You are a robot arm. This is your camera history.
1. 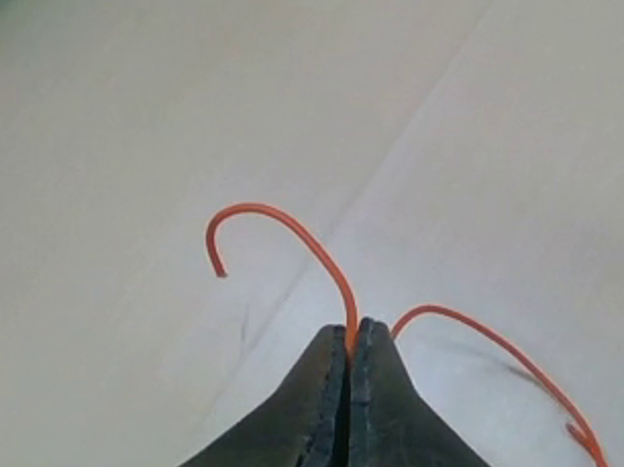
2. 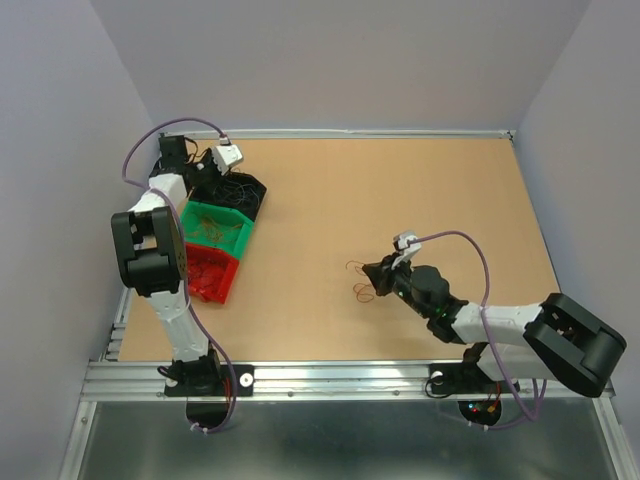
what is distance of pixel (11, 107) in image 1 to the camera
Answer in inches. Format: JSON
{"estimate_in": 14}
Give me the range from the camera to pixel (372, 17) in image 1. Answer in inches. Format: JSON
{"estimate_in": 12}
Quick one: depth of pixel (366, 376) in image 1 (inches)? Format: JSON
{"estimate_in": 4}
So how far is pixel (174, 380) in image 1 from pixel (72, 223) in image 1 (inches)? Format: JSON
{"estimate_in": 3}
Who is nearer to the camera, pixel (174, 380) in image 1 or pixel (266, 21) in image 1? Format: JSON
{"estimate": "pixel (174, 380) in image 1"}
